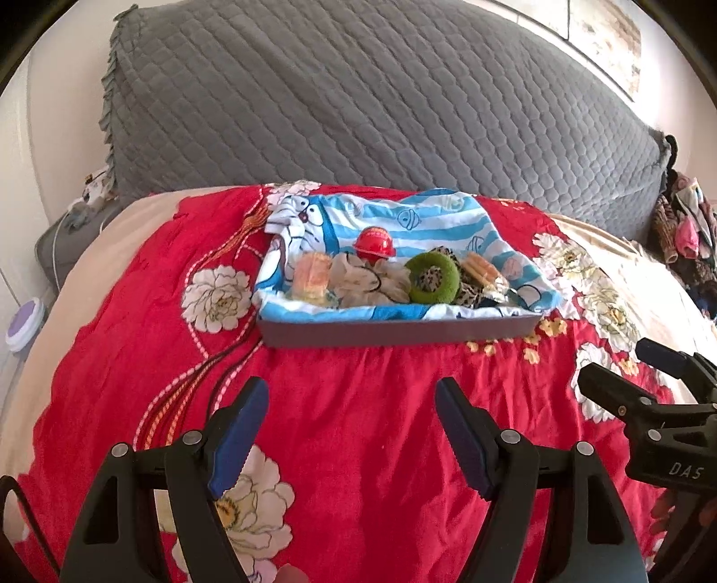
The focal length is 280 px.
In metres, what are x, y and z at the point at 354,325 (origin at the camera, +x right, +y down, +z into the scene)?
(-0.001, 0.016, 0.240)

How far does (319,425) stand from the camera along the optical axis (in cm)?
20.7

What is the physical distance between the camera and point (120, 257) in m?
0.33

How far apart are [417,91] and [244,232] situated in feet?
1.59

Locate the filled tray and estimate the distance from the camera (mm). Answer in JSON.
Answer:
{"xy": [403, 330], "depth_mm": 250}

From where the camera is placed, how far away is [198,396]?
20.4cm

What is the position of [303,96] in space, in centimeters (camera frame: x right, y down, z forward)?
(-10.9, -44.2, 45.2)

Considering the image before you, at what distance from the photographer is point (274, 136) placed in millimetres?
499

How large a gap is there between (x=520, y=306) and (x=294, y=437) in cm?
26.4

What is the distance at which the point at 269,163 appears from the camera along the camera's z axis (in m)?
0.53

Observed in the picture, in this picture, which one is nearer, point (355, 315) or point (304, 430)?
point (304, 430)

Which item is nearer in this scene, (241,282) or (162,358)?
(162,358)

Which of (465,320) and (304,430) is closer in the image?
(304,430)

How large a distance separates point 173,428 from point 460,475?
23.2 centimetres

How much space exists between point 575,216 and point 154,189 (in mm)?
1237

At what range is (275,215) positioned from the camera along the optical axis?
345 millimetres

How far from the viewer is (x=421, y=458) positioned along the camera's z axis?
18.6 centimetres

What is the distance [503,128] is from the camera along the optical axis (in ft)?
1.69
